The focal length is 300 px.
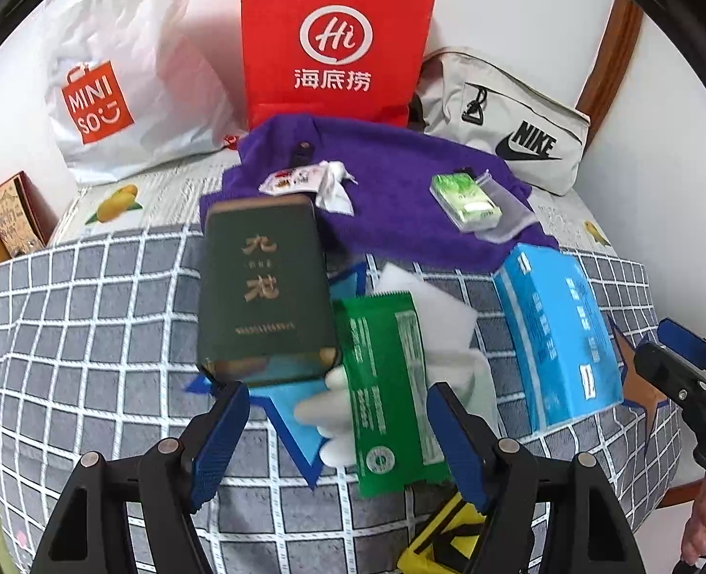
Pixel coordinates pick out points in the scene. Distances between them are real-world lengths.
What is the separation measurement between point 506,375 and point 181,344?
262 mm

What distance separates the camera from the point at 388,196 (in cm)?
31.4

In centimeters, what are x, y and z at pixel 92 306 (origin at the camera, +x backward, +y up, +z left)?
(-18.7, -1.2, 23.2)

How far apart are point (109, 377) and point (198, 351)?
115mm

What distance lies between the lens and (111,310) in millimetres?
190

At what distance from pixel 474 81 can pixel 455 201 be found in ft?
0.731

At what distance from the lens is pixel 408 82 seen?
1.054ft

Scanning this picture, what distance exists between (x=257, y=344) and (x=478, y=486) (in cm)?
11.9

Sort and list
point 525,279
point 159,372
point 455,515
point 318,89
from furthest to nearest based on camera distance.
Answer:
point 318,89
point 525,279
point 159,372
point 455,515

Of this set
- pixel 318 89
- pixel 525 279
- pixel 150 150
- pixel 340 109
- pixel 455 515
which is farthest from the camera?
pixel 340 109

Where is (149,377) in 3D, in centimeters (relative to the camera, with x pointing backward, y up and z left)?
(-17.1, -6.4, 14.8)

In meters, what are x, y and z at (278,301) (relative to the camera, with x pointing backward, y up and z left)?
(-0.157, -0.008, 0.040)

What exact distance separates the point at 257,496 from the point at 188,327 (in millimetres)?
130

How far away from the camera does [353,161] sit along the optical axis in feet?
1.138

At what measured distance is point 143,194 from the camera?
0.914 ft

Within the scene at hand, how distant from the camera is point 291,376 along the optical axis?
0.594 feet

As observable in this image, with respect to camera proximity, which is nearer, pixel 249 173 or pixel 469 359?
pixel 469 359

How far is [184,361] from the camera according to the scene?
18.2 centimetres

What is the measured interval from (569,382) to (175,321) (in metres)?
0.296

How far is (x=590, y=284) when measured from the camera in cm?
29.9

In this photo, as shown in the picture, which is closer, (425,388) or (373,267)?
(425,388)

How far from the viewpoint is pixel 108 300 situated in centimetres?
19.3

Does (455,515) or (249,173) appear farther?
(249,173)
